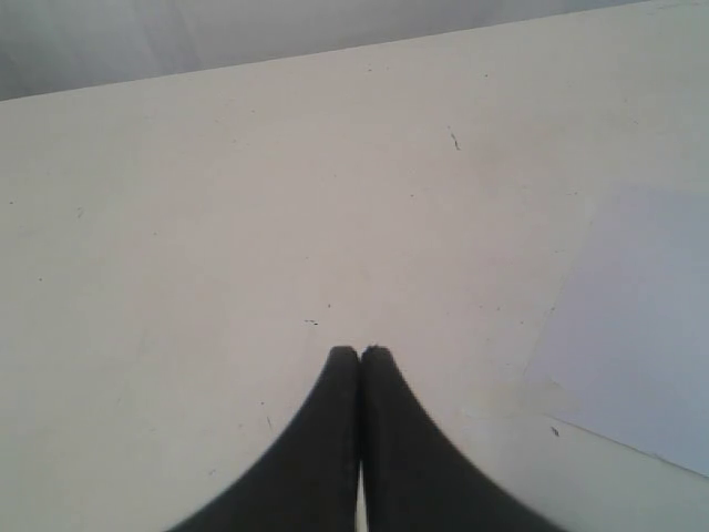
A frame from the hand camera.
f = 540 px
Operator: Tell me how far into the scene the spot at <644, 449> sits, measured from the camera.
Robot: Close to 24.8 cm.
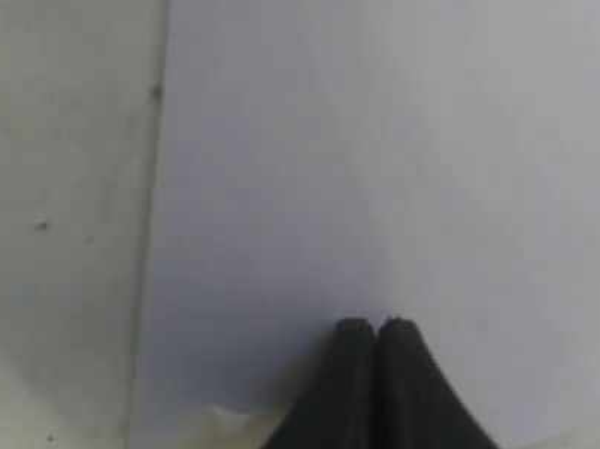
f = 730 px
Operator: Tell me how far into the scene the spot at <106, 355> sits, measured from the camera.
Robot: Close to 11.3 cm.
